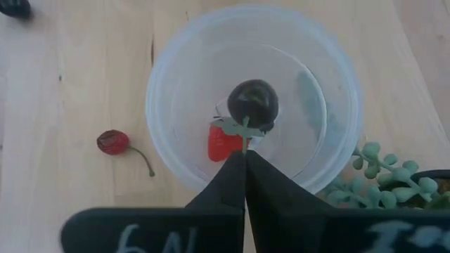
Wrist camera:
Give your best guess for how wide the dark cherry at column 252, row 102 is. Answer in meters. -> Approx. 0.028 meters
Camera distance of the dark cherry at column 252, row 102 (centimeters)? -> Approx. 12.1 centimeters
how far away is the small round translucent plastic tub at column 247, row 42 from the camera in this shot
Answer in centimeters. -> Approx. 14.4 centimeters
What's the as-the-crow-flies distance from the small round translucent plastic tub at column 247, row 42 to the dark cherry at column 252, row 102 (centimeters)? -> Approx. 4.7 centimeters
